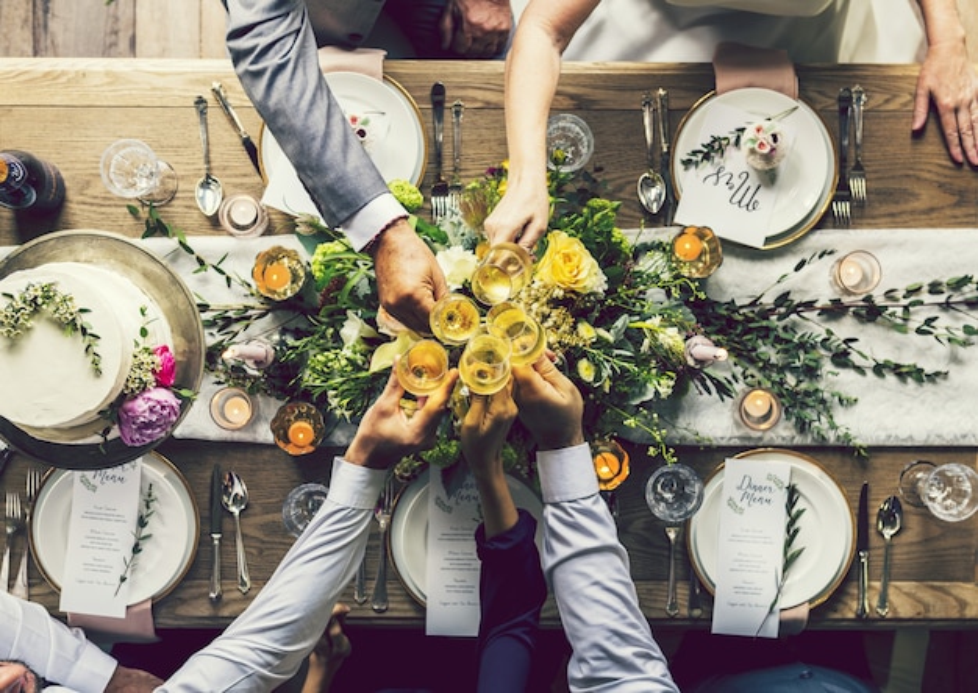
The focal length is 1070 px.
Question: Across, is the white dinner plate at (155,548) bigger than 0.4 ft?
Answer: Yep

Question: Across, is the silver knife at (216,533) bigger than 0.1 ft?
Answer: Nope

